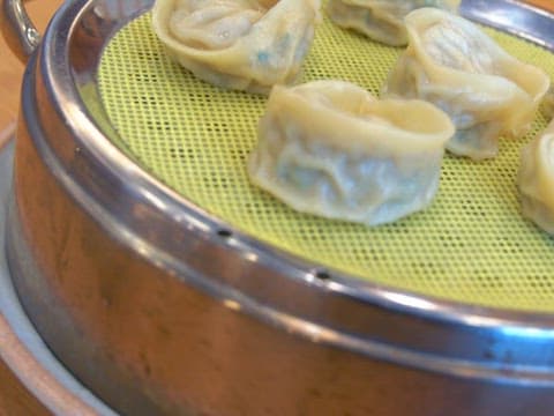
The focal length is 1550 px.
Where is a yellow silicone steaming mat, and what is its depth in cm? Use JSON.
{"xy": [413, 245], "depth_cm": 42.2}
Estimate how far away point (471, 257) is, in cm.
42.6
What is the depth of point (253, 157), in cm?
42.7
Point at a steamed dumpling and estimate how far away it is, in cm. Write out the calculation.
Pixel: (349, 153)
Endpoints: (259, 143), (441, 160)
Size in pixels = √((441 − 259)² + (160 − 143)²) = 183 px
True size ≈ 5.0 cm
Distance = focal length × true size / size in pixels = 1550 × 5.0 / 183 = 42.3 cm
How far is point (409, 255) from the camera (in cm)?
41.7
